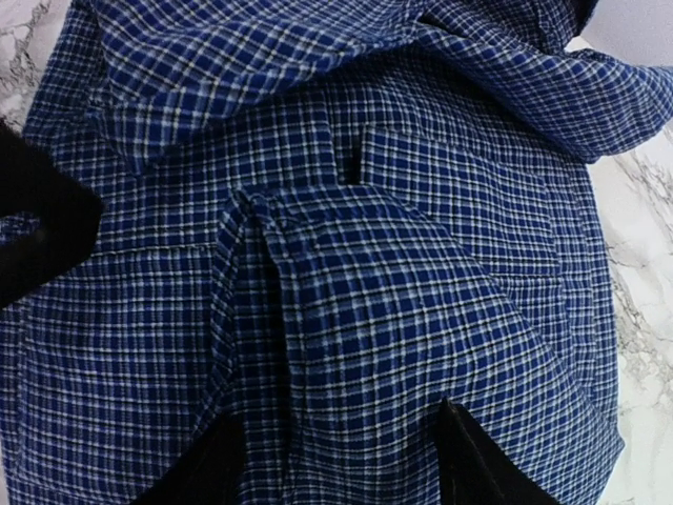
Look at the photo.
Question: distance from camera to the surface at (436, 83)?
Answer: 0.149 metres

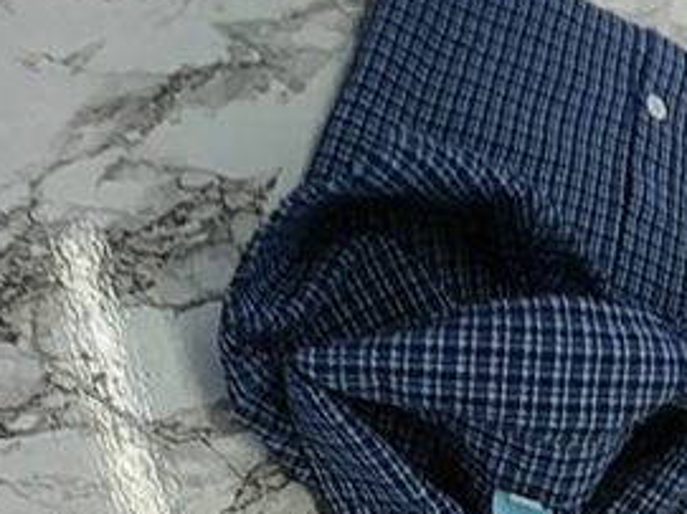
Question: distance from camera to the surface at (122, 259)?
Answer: 0.312 metres

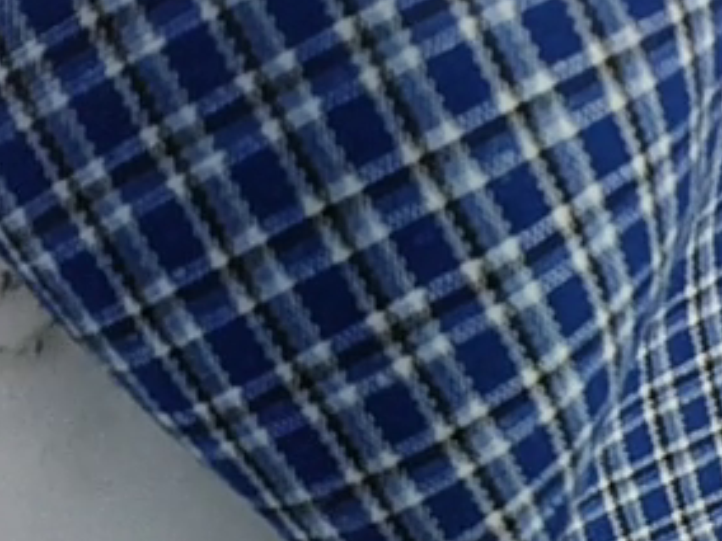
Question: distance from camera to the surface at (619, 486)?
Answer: 0.086 metres

